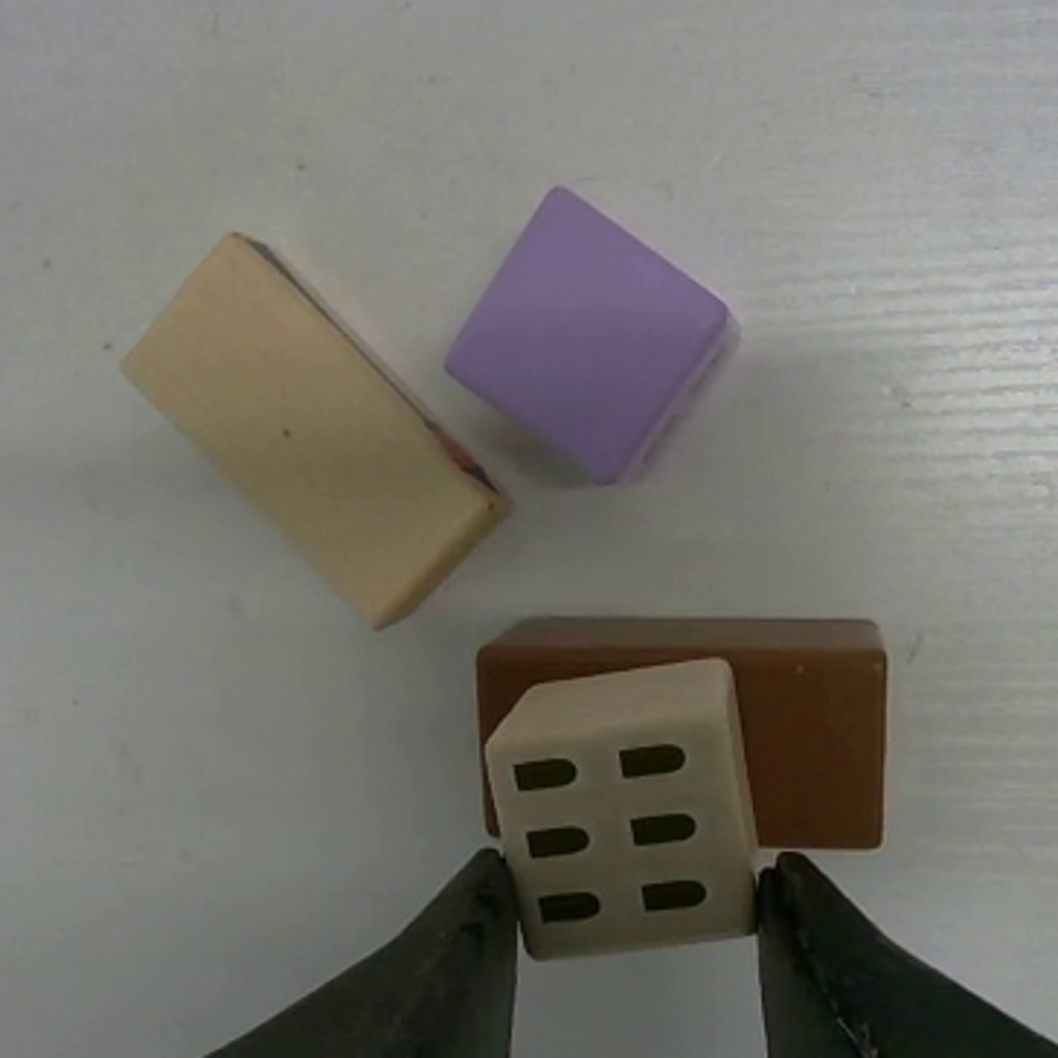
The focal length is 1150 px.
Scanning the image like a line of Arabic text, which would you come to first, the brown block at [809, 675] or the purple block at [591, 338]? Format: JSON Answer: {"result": "the brown block"}
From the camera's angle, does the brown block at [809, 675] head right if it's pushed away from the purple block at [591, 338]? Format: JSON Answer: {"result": "yes"}
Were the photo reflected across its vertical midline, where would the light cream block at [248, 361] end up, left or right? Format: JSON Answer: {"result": "right"}
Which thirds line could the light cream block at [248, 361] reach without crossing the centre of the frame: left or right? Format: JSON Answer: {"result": "left"}
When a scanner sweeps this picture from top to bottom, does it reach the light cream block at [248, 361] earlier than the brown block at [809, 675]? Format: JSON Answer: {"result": "yes"}
